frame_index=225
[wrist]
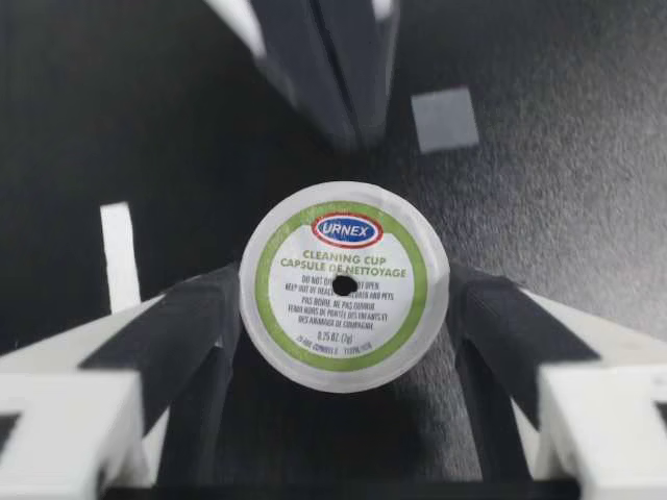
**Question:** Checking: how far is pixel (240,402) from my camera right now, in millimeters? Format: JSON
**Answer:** {"estimate_mm": 191}

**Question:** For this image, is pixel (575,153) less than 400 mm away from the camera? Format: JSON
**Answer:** {"estimate": true}

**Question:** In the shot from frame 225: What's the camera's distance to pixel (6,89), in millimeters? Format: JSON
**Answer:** {"estimate_mm": 203}

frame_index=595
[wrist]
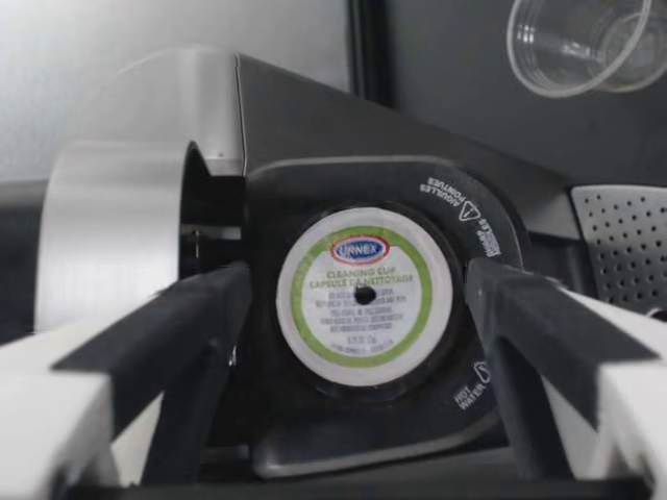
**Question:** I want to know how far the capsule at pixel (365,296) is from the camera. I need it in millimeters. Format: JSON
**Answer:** {"estimate_mm": 192}

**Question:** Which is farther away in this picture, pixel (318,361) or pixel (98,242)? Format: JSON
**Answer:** {"estimate": "pixel (318,361)"}

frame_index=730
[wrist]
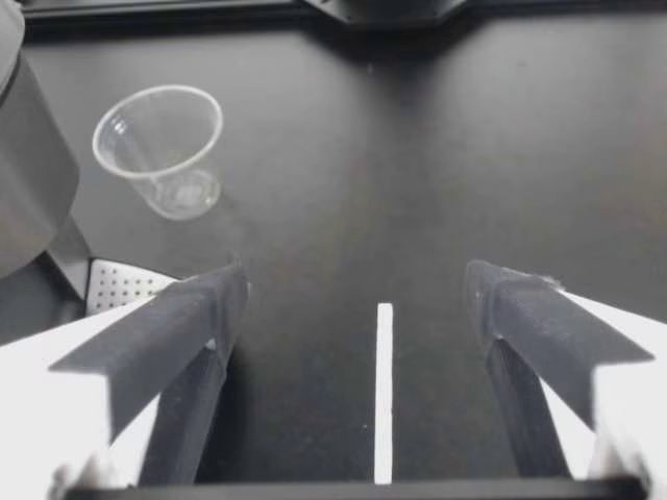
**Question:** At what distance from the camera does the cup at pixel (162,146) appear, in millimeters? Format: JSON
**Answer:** {"estimate_mm": 526}

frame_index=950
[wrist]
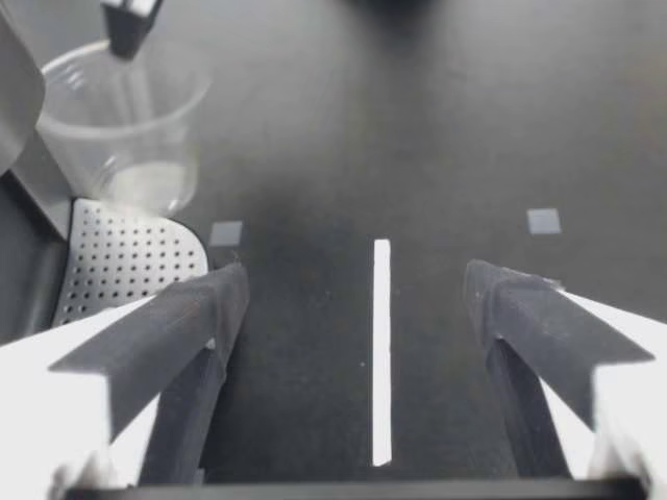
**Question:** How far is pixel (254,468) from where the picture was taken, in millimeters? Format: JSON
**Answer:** {"estimate_mm": 361}

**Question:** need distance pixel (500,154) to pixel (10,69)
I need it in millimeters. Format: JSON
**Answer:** {"estimate_mm": 315}

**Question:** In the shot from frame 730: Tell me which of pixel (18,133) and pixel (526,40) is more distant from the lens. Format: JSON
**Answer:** {"estimate": "pixel (526,40)"}

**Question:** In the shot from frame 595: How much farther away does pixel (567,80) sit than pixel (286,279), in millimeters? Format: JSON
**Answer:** {"estimate_mm": 202}

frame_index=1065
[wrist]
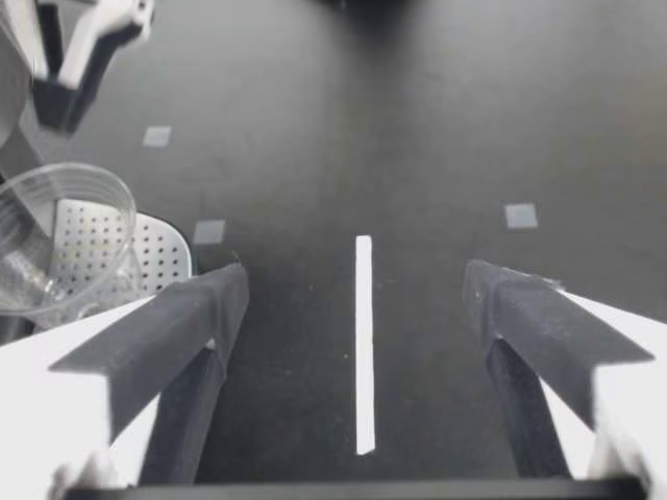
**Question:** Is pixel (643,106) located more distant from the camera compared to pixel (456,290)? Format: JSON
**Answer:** {"estimate": true}

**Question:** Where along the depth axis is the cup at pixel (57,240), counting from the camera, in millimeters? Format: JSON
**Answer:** {"estimate_mm": 425}

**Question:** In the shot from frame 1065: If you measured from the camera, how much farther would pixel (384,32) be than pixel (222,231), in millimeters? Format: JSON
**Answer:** {"estimate_mm": 99}

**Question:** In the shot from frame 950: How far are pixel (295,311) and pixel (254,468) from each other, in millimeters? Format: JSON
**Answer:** {"estimate_mm": 96}

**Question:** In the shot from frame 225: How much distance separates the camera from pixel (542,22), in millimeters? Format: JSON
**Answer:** {"estimate_mm": 203}

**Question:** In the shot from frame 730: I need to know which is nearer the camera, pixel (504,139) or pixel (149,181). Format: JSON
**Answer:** {"estimate": "pixel (149,181)"}

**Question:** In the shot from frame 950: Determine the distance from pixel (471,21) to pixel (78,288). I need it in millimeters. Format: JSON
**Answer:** {"estimate_mm": 357}

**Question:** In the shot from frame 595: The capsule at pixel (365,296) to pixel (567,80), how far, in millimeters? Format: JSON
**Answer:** {"estimate_mm": 269}

